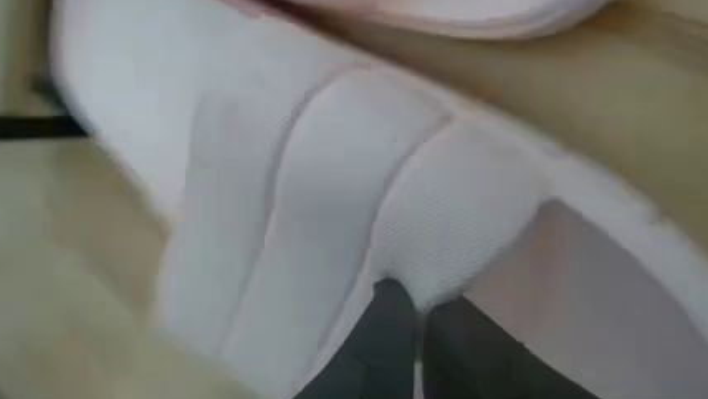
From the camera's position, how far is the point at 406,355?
0.072m

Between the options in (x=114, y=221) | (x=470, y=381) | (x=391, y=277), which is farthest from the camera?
(x=114, y=221)

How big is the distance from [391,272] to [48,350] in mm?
278

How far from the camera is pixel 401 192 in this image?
0.110 meters

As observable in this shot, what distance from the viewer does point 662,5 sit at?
12.6cm

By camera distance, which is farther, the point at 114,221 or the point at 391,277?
the point at 114,221

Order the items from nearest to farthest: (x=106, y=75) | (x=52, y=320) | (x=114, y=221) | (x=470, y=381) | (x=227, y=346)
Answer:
(x=470, y=381)
(x=227, y=346)
(x=106, y=75)
(x=114, y=221)
(x=52, y=320)

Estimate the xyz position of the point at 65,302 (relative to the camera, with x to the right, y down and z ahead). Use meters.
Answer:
(-0.156, 0.056, 0.291)

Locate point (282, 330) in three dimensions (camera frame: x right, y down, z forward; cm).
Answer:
(-1.8, 3.3, 13.7)

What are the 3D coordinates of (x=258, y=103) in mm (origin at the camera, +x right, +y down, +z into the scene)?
(-23, -23, 131)

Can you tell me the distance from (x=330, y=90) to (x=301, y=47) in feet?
0.061

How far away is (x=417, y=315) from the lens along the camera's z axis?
86mm

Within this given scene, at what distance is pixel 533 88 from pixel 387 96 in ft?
0.156

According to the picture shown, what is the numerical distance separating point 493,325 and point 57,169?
26.8 centimetres

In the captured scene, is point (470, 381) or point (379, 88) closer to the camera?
point (470, 381)

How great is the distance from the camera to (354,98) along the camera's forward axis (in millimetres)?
122

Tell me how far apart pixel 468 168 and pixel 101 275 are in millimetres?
226

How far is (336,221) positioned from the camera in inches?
4.79

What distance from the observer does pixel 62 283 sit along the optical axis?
0.291m

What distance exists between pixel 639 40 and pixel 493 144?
54mm

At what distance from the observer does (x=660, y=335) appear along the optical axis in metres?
0.123

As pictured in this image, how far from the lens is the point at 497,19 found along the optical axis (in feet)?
0.406

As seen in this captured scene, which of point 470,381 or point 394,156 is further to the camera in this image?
point 394,156
